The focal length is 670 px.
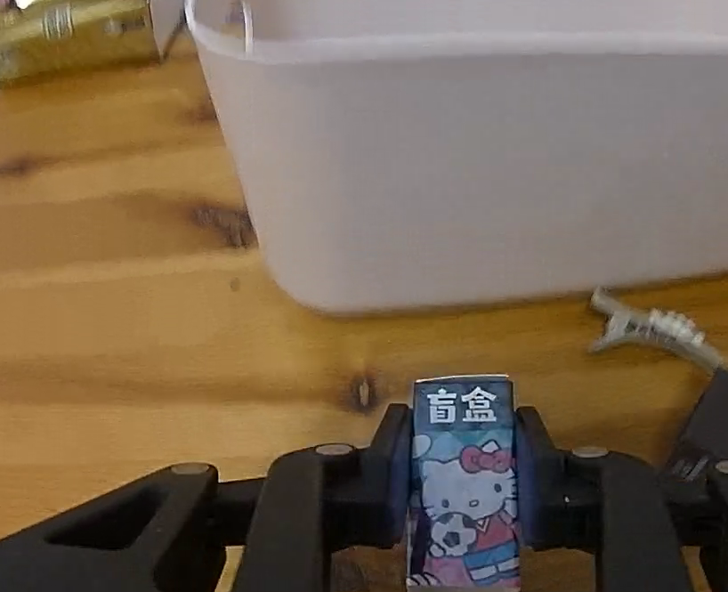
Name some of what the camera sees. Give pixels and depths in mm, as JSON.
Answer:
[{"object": "wooden table", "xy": [62, 323], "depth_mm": 263}, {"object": "pale pink plastic bin", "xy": [552, 145], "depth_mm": 177}, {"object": "small Hello Kitty blind box", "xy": [463, 483], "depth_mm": 126}, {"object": "gold packet", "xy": [62, 20], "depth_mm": 375}]

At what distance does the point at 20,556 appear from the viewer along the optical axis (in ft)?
0.226

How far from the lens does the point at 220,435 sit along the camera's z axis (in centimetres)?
22.5

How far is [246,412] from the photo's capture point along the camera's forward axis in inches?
9.06

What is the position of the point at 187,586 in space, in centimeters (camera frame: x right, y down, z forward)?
(-2.4, 3.8, 8.1)

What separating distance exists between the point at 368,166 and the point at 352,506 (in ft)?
0.353

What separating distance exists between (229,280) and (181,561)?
0.650 ft

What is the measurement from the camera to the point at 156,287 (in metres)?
0.272

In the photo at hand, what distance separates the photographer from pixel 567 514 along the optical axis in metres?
0.096

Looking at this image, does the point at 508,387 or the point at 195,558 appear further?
the point at 508,387

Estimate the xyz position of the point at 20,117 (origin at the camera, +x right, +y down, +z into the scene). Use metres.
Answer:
(-0.224, -0.109, 0.377)

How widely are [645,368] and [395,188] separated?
0.116 meters

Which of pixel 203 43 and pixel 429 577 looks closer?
pixel 429 577

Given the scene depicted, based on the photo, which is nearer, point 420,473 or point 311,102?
point 420,473

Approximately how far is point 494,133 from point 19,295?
22.3cm

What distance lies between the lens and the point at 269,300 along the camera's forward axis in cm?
26.3

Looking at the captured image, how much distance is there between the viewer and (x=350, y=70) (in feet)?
0.513

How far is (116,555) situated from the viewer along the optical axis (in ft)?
0.238
